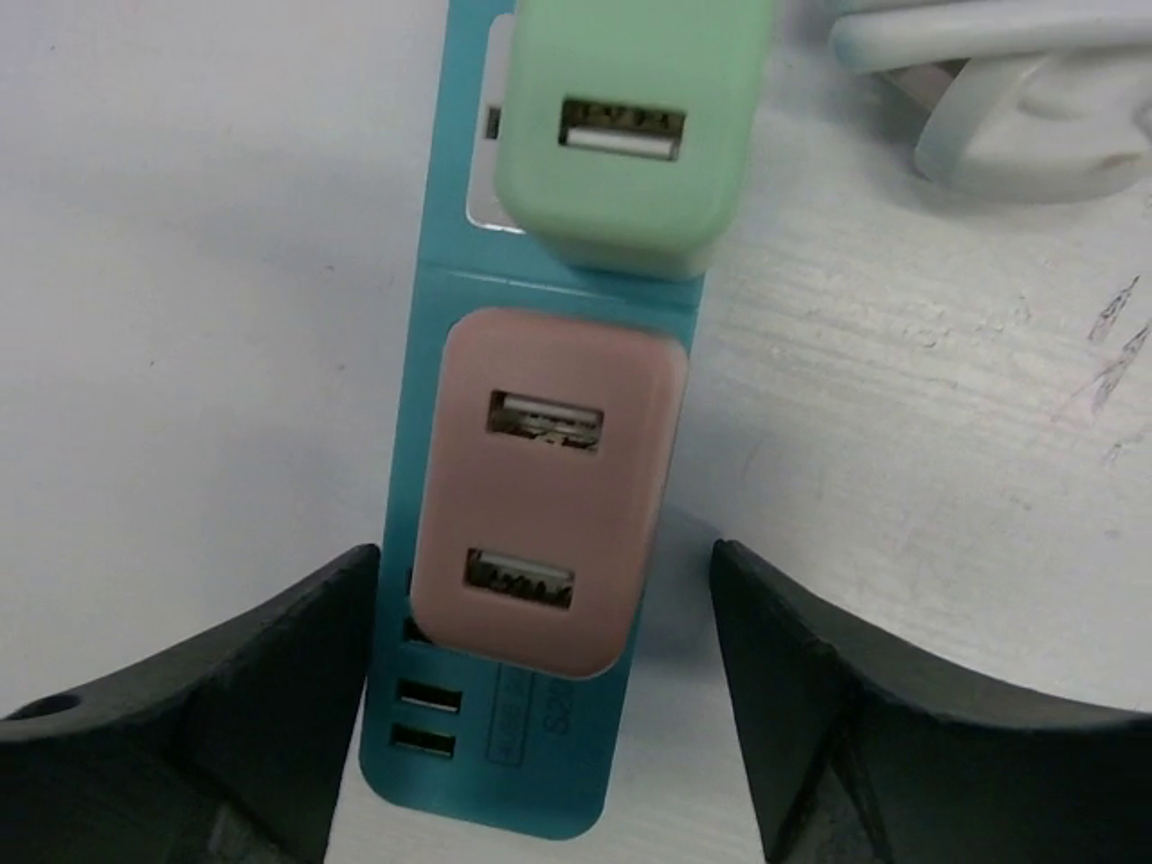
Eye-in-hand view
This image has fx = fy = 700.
the pink USB plug located at (558, 409) major axis length: 39 millimeters
camera proximity the white plug located at (1034, 89) vs the teal socket strip: the white plug
the pink USB plug located at (558, 409) grasp width: 25 millimeters
